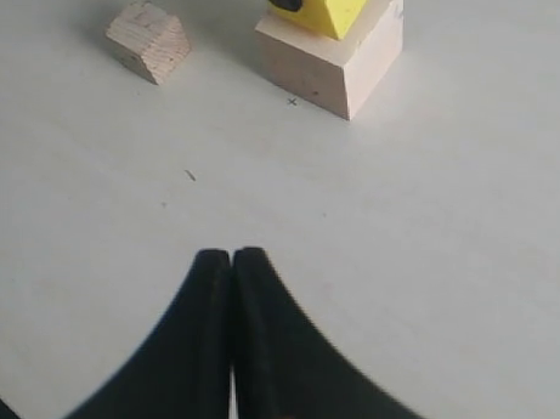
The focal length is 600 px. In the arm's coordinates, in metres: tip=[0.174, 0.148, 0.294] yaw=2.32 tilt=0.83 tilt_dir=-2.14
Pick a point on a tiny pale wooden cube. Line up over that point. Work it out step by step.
Tiny pale wooden cube: at (329, 72)
Spot straight below the gripper: (343, 375)
Gap right in the picture ~ 0.010 m, ignoring height (the point only appears left of the landing spot because of the viewpoint)
Gap up in the picture ~ 0.201 m
Picture right, in the arm's axes = (cos(yaw), sin(yaw)) = (cos(2.32), sin(2.32)) = (-0.681, 0.732)
Picture up, in the arm's axes = (-sin(yaw), cos(yaw)) = (-0.732, -0.681)
Move = gap right * picture right + gap up * picture up = 0.010 * (-0.681, 0.732) + 0.201 * (-0.732, -0.681) = (-0.154, -0.130) m
New position = tip + move = (0.174, 0.148) + (-0.154, -0.130) = (0.020, 0.018) m
Distance to move = sqrt((-0.154)**2 + (-0.130)**2) = 0.202 m
Lined up already (within 0.02 m)? 0.202 >= 0.02, so no
